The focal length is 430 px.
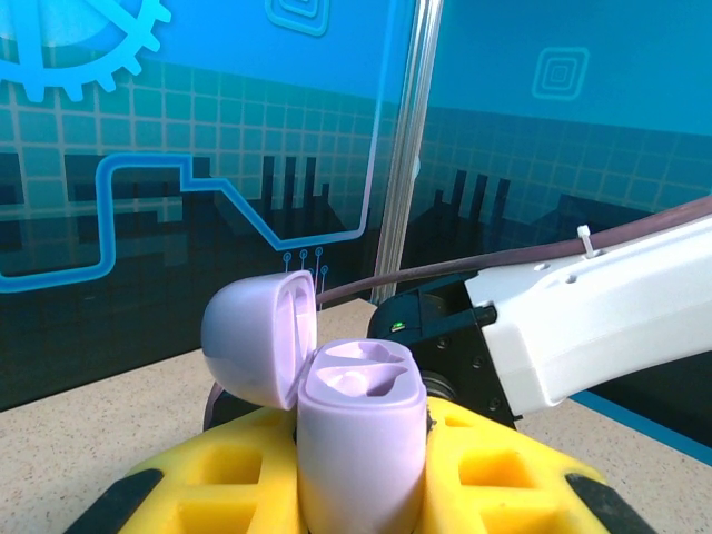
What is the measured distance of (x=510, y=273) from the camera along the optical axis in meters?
0.214

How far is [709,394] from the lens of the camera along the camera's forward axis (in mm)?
600

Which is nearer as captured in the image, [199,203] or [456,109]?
[199,203]

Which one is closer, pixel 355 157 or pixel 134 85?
pixel 134 85

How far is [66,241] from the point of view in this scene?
19.50 inches

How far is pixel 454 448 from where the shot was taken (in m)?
0.066

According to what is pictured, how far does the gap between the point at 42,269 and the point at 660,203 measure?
797 millimetres

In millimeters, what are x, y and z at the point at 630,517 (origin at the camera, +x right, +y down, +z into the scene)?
(33, 31, 52)

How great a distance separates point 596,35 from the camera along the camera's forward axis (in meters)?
0.622

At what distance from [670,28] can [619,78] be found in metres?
0.075

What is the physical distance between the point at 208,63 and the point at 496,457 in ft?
1.985

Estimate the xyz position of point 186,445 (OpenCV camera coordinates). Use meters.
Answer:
(-0.027, 0.028, 0.068)

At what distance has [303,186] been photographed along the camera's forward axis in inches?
28.62

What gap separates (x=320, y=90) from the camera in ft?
2.272

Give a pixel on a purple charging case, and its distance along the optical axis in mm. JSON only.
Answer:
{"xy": [363, 444], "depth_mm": 58}

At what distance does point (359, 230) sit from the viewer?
0.868 meters

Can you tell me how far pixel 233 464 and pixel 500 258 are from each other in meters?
0.189

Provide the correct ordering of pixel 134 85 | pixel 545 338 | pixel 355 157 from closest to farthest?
pixel 545 338
pixel 134 85
pixel 355 157

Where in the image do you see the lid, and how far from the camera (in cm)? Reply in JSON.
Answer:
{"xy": [258, 338], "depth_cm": 6.2}
